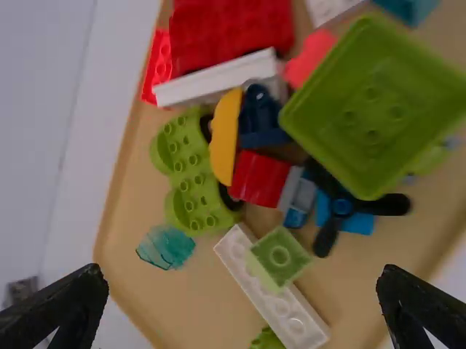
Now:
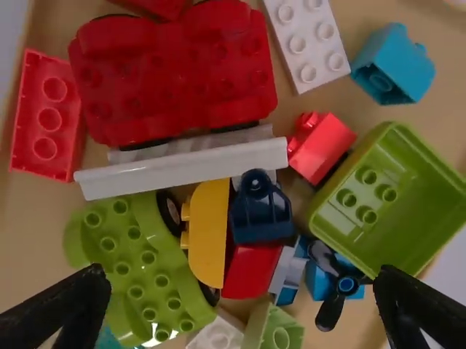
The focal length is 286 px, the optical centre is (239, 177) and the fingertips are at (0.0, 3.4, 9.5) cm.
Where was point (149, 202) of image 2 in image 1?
[196, 117]
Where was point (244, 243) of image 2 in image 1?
[247, 148]
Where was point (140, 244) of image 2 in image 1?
[189, 149]
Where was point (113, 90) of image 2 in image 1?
[185, 37]
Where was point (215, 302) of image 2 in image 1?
[234, 207]
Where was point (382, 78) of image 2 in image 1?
out of view
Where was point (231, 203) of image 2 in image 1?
[241, 113]
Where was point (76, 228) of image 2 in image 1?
[158, 134]
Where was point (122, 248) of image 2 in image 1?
[180, 151]
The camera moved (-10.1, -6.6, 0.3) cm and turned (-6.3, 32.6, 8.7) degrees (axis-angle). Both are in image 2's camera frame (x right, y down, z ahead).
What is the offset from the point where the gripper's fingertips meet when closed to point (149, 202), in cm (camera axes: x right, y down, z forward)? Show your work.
Match in image 1: (196, 117)
Lens distortion: small
Without the rotation = (196, 117) rotated by (6.3, -32.6, -8.7) degrees = (-33, 82)
Parallax in x = -33 - 149 = -182 px
Pixels from centre = -33 - 239 = -272 px
Depth = (focal length * move right - pixels from centre * move ahead) / parallax = (286 * (-10.1) - (-272) * 0.3) / (-182) = (-2888.6 - (-81.6)) / (-182) = -2807 / (-182) = 15.4 cm
Right of the camera = (x - centre x) * depth / focal length = (149 - 239) * 15.4 / 286 = -4.8 cm
Down from the camera = (y - centre y) * depth / focal length = (202 - 177) * 15.4 / 286 = 1.3 cm
Offset = (right, down, depth) - fingertips = (-4.8, 1.3, 15.4) - (0.0, 3.4, 9.5) = (-4.8, -2.1, 5.9) cm
Would the fingertips close on that exact spot? no
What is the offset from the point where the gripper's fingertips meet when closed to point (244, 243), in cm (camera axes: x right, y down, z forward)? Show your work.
Match in image 1: (247, 148)
Lens distortion: small
Without the rotation = (247, 148) rotated by (6.3, -32.6, -8.7) degrees = (57, 120)
Parallax in x = 57 - 244 = -187 px
Pixels from centre = 57 - 239 = -182 px
Depth = (focal length * move right - pixels from centre * move ahead) / parallax = (286 * (-10.1) - (-182) * 0.3) / (-187) = (-2888.6 - (-54.6)) / (-187) = -2834 / (-187) = 15.2 cm
Right of the camera = (x - centre x) * depth / focal length = (244 - 239) * 15.2 / 286 = 0.3 cm
Down from the camera = (y - centre y) * depth / focal length = (243 - 177) * 15.2 / 286 = 3.5 cm
Offset = (right, down, depth) - fingertips = (0.3, 3.5, 15.2) - (0.0, 3.4, 9.5) = (0.3, 0.1, 5.7) cm
Would the fingertips close on that exact spot? no
